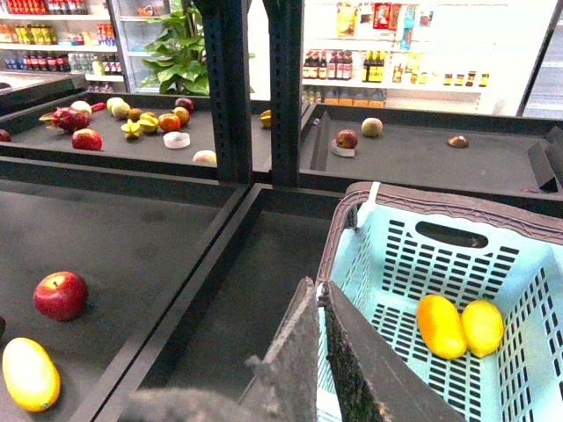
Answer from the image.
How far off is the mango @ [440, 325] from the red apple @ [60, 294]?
They're about 0.625 meters apart.
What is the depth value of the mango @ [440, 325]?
Looks like 0.537 meters.
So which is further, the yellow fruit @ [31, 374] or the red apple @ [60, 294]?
The red apple sits farther back.
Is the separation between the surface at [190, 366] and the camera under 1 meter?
yep
